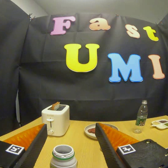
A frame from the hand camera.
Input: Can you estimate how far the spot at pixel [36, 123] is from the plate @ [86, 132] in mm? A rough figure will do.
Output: approx. 334 millimetres
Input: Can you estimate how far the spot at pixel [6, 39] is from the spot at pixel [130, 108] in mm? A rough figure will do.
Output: approx. 1279 millimetres
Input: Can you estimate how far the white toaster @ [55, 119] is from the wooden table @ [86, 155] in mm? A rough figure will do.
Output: approx. 235 millimetres
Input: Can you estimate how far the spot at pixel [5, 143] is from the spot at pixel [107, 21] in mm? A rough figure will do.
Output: approx. 1233 millimetres
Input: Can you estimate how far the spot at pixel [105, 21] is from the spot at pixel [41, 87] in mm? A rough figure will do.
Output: approx. 1024 millimetres
